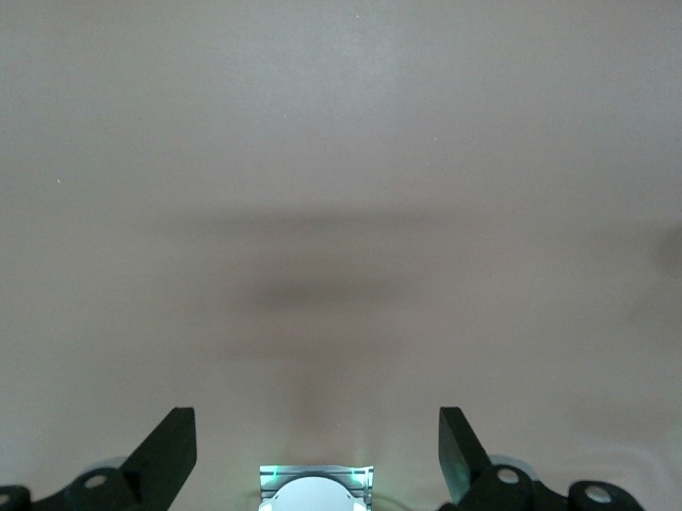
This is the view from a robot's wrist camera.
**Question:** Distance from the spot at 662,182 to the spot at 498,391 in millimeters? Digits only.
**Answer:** 390

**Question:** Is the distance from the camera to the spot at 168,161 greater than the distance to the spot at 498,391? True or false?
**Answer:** False

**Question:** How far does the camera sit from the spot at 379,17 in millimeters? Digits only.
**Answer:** 490

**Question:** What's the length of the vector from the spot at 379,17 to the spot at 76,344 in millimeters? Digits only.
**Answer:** 626

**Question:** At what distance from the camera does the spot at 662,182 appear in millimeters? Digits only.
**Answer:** 568

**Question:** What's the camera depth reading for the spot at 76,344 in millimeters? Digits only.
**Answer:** 620

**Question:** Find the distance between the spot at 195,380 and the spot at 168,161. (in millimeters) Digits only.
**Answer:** 338

